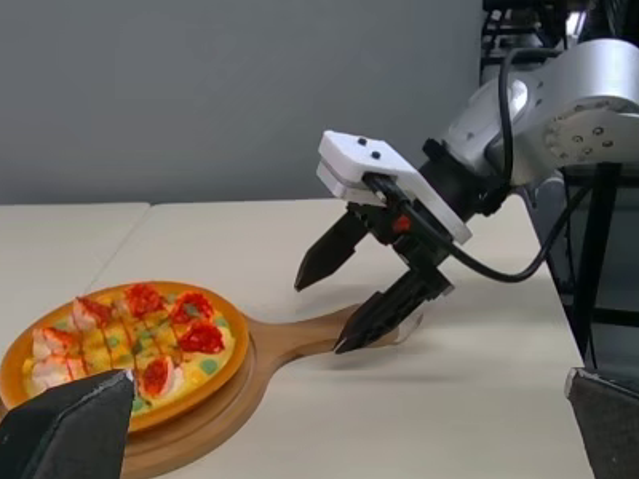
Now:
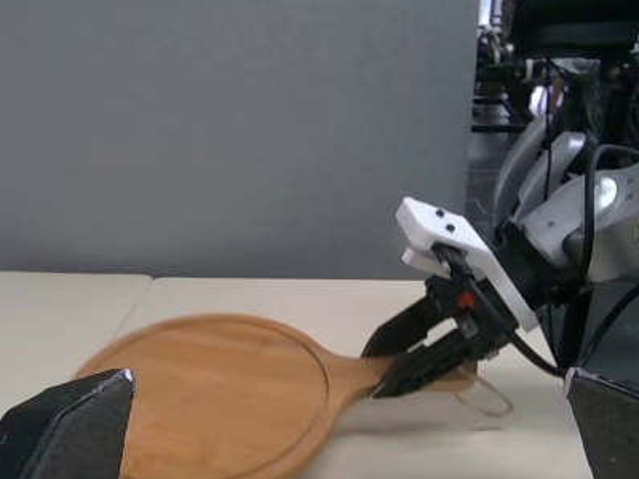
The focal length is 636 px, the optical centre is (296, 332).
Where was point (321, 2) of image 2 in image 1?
out of view
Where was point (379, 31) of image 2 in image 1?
out of view
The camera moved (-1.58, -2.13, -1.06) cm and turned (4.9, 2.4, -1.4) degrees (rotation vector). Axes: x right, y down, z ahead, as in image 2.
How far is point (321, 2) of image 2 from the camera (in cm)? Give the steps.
Match in image 1: out of view, so can't triangulate
Depth by eye ≈ 58.9 cm
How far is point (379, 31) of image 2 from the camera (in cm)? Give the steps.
Match in image 1: out of view, so can't triangulate
Depth by eye ≈ 59.4 cm
